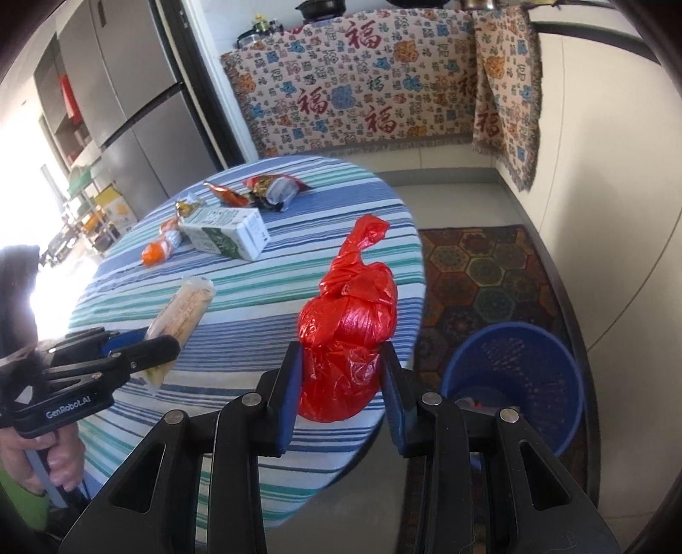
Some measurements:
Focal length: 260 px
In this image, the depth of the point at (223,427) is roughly 0.06 m.
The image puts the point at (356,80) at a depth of 0.74 m.
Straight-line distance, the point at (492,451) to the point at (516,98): 0.87 m.
